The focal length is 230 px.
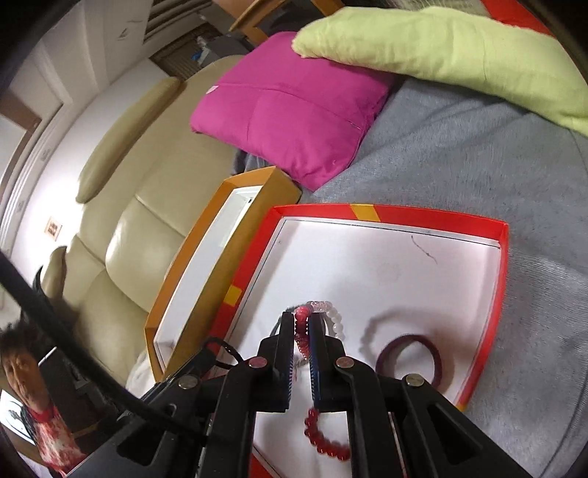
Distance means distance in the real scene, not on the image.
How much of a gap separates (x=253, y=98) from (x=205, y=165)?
0.704ft

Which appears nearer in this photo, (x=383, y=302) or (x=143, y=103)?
(x=383, y=302)

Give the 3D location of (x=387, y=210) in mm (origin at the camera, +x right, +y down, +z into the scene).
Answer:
(74, -40, 173)

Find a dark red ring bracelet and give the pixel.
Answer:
[412, 359]

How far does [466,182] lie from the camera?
163 millimetres

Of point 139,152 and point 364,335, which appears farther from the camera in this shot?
point 139,152

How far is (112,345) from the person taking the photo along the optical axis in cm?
45.4

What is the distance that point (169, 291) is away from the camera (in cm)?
40.1

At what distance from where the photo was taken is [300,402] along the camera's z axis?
0.550 feet

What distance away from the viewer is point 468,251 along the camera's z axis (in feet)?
0.441

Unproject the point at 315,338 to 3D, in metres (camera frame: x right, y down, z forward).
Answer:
(0.007, 0.034, 0.092)

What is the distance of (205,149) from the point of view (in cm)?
46.2

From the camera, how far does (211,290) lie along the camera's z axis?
267mm

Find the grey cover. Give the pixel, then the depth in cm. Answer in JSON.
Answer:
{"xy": [459, 166], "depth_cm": 17.4}

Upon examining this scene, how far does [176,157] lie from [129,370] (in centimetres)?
60.9

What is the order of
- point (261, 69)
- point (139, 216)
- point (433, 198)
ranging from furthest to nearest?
point (139, 216), point (261, 69), point (433, 198)

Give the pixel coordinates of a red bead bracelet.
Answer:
(323, 439)

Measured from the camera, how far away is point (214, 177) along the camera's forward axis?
0.467m

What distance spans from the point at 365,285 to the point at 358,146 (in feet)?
0.710

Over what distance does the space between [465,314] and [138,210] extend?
24.15 inches
